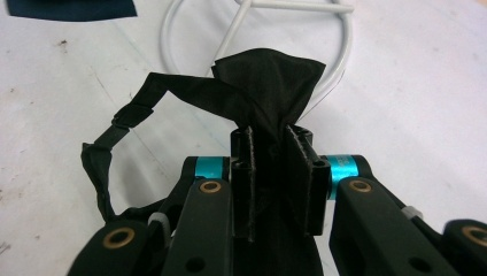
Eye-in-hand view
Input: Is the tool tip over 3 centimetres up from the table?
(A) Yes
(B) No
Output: (A) Yes
